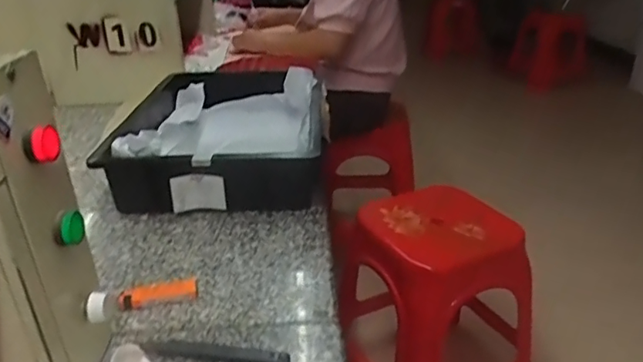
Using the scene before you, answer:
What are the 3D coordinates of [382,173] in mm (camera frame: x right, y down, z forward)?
(235, -28, 2096)

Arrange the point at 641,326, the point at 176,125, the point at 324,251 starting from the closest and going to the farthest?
1. the point at 324,251
2. the point at 176,125
3. the point at 641,326

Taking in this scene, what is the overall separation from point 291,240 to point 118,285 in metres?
0.210

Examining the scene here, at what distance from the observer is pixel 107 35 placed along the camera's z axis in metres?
1.139

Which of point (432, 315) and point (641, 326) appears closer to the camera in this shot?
point (432, 315)

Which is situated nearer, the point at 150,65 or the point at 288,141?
the point at 288,141

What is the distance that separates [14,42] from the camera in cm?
114.4

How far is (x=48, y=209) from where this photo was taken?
0.415 metres

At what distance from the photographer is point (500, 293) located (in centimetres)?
123.6

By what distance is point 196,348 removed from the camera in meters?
0.504

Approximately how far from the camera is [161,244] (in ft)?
2.244

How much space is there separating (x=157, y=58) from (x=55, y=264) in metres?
0.822

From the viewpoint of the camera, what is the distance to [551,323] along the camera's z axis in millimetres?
1382

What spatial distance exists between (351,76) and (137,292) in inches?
43.76

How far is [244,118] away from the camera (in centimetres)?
103.5

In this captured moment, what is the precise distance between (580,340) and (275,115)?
105.3 centimetres

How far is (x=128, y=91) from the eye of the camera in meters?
1.209

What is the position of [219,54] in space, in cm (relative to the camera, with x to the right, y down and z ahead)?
(-30.0, -37.2, 158.7)

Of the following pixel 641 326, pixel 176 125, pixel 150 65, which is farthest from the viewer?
pixel 641 326

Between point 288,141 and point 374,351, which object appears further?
point 374,351

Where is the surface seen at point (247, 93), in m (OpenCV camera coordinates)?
(-0.147, -0.173, 1.071)

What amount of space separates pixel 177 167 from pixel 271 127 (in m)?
0.351

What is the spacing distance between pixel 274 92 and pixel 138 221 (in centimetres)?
42.9
